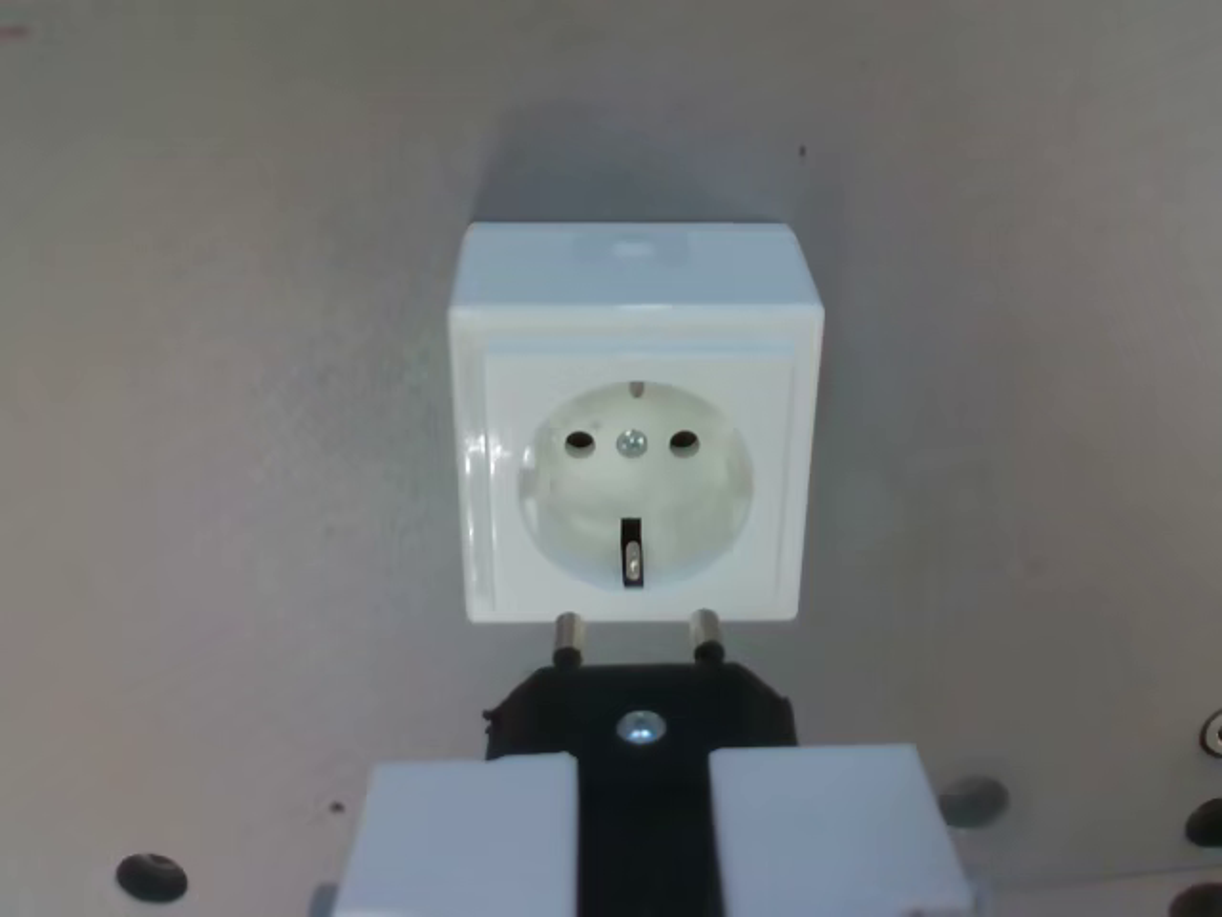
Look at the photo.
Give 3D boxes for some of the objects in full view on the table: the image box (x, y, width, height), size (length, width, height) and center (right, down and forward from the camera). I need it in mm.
white power socket: [449, 224, 374, 397]; [60, 59, 51]; [4, -9, 216] mm

